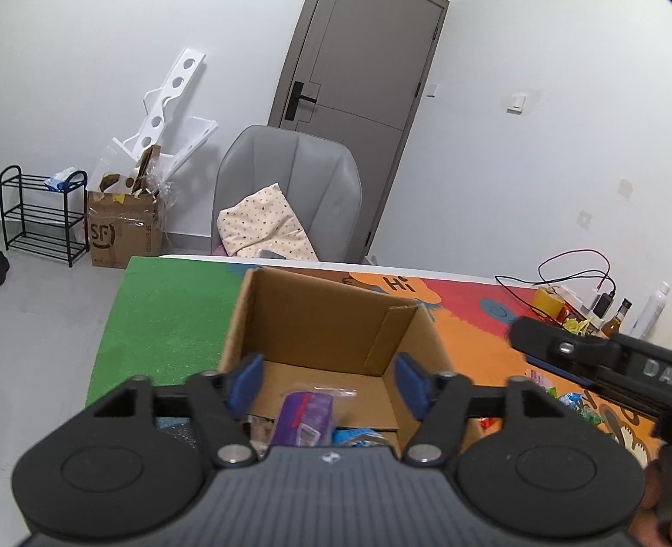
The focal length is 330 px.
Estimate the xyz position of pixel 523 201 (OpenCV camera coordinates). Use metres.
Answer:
(0.760, -0.295, 1.131)

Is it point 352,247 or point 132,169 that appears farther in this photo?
point 352,247

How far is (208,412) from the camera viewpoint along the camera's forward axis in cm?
7.4

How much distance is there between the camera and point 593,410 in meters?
0.364

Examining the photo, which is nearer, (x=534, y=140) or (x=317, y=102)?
(x=534, y=140)

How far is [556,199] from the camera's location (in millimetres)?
982

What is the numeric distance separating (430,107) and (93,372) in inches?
79.71

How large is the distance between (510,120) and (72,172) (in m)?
2.136

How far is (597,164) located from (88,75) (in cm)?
239.3

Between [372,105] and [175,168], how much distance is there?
46.81 inches

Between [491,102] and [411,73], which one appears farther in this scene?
[411,73]

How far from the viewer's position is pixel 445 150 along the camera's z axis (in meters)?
1.601

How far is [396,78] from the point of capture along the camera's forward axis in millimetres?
1723

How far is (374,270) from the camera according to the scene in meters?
0.573

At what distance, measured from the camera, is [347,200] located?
1012mm

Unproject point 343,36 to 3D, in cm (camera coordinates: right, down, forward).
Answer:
(4.8, -136.2, 150.0)

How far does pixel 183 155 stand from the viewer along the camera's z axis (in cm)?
142.7

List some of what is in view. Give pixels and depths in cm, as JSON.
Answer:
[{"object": "blue wrapper", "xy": [355, 436], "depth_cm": 22.9}, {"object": "purple snack packet", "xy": [305, 415], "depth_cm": 21.3}, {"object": "tabletop", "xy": [168, 320], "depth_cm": 31.1}, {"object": "dotted cushion", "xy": [263, 227], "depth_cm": 95.6}, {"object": "grey chair", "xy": [289, 182], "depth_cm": 103.6}, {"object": "open cardboard box", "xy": [333, 320], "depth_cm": 28.6}]
